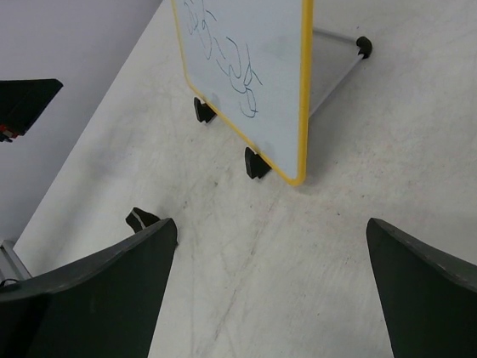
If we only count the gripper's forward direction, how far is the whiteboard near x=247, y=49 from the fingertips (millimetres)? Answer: Looks like 186 mm.
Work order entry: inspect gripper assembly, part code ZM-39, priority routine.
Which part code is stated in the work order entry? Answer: The part code stated in the entry is ZM-39.
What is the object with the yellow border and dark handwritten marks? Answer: It is a small whiteboard on a stand.
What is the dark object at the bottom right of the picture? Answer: A gripper finger
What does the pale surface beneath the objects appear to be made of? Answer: The surface appears to be made of stone or a stone-like material.
